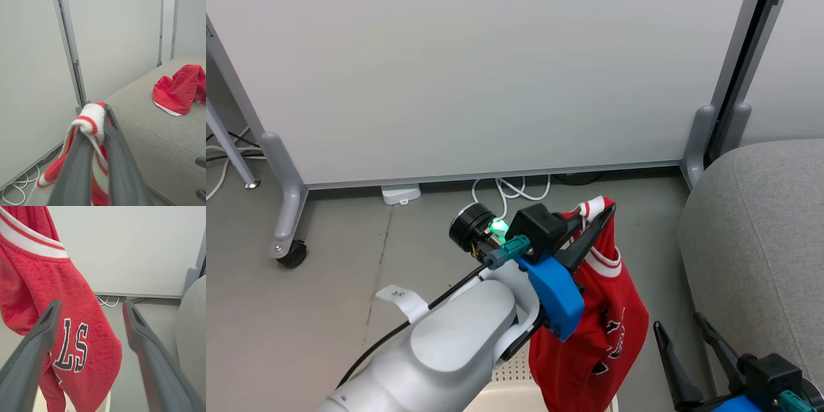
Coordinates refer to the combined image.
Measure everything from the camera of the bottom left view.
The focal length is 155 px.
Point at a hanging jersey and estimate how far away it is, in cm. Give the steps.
Pixel: (44, 279)
Edge pixels: (2, 316), (83, 277)
Size in the image = √((83 - 2)² + (316 - 277)²) = 90 px
Physical size ≈ 8.3 cm
Distance from the camera = focal length · physical size / size in the image = 155 · 8.3 / 90 = 14.3 cm
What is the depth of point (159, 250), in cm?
67.6
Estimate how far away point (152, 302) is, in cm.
88.3
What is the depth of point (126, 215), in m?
0.63
